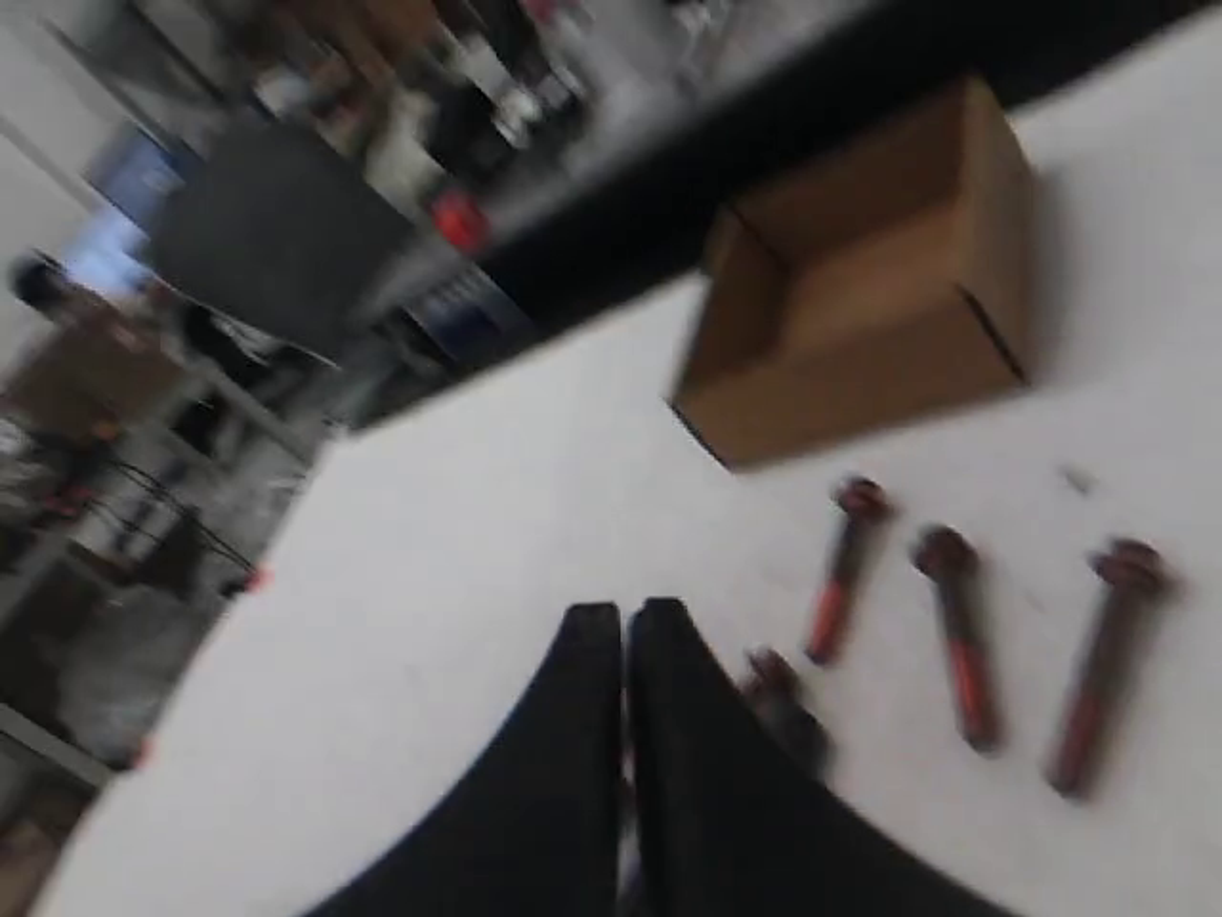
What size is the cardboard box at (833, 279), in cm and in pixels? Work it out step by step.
Physical span: about 16.2 cm
Endpoints: (699, 320), (1030, 220)
Span in the image = sqrt((1030 - 699)^2 + (320 - 220)^2) = 346 px
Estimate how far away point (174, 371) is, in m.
2.29
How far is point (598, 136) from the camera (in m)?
0.78
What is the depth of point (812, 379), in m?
0.40
